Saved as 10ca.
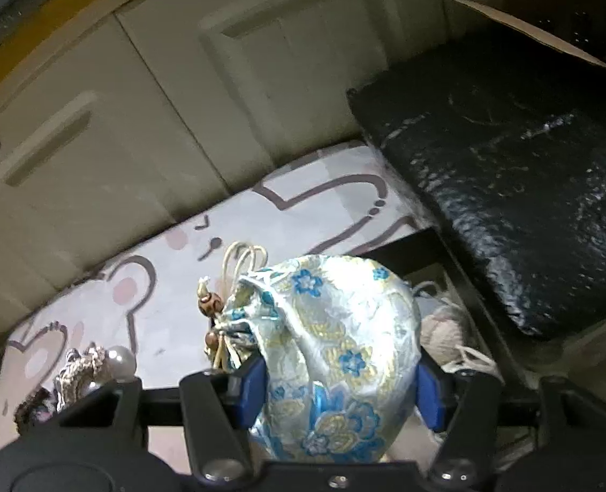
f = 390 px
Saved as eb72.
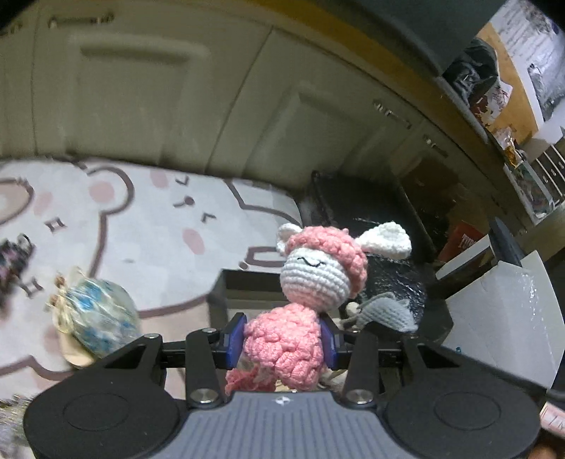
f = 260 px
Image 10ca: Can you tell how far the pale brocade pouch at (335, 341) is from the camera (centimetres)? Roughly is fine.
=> 11 cm.
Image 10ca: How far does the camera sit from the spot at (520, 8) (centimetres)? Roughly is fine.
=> 40 cm.
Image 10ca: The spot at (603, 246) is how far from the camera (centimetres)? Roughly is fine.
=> 21 cm.
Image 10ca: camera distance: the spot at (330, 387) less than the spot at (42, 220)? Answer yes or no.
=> Yes.
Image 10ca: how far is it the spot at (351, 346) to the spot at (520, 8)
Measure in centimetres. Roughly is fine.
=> 53 cm.
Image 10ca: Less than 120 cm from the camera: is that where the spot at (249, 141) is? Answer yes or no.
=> Yes.
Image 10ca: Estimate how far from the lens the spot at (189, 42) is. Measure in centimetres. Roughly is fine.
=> 38 cm.
